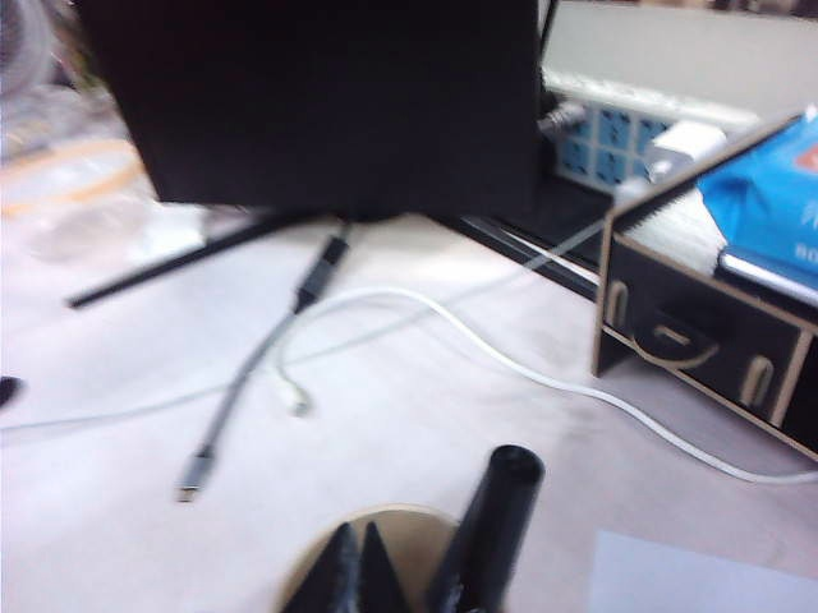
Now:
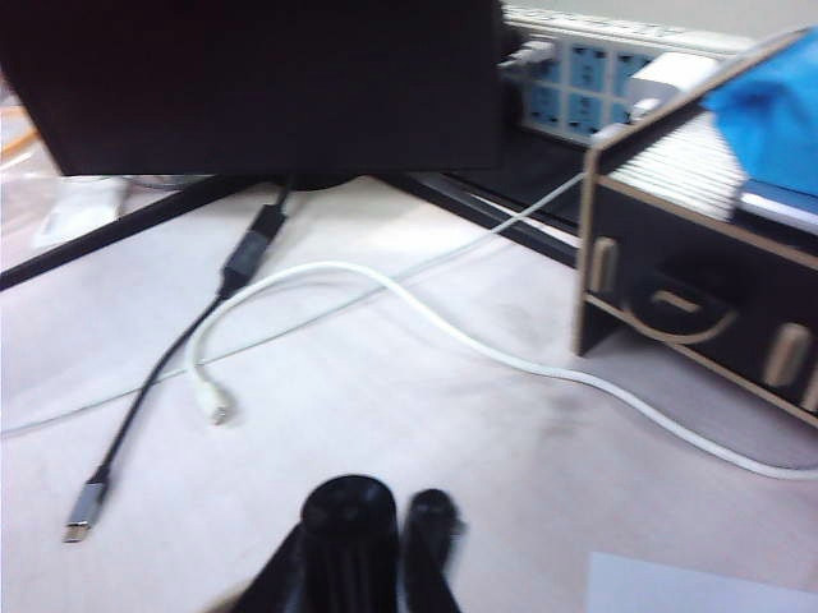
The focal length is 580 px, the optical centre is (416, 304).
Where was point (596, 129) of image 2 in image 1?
[619, 180]
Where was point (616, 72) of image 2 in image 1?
[638, 134]
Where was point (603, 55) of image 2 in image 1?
[628, 120]
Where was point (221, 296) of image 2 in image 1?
[295, 312]
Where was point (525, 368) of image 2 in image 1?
[550, 384]
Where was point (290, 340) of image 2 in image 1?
[353, 351]
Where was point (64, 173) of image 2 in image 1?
[161, 199]
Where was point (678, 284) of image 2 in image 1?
[674, 321]
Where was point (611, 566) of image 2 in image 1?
[613, 540]
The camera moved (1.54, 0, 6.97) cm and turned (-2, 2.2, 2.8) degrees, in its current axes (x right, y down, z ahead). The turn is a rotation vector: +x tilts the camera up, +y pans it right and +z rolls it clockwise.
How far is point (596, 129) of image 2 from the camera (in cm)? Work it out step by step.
Same point in image 1: (619, 180)
Lens distortion: small
Without the rotation = (619, 180) rotated by (2, -2.2, -2.8) degrees = (589, 151)
Shift in y = 151 - 129 = 22 px
Pixels from centre = 151 - 304 = -153 px
Depth = (focal length * move down - pixels from centre * move ahead) / shift = (580 * 0 - (-153) * 6.97) / 22 = (0 - (-1066.41)) / 22 = 1066.41 / 22 = 48.5 cm
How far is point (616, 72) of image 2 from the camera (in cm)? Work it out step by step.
Same point in image 1: (638, 134)
Lens distortion: small
Without the rotation = (638, 134) rotated by (2, -2.2, -2.8) degrees = (606, 104)
Shift in y = 104 - 72 = 32 px
Pixels from centre = 104 - 304 = -200 px
Depth = (focal length * move down - pixels from centre * move ahead) / shift = (580 * 0 - (-200) * 6.97) / 32 = (0 - (-1394)) / 32 = 1394 / 32 = 43.6 cm
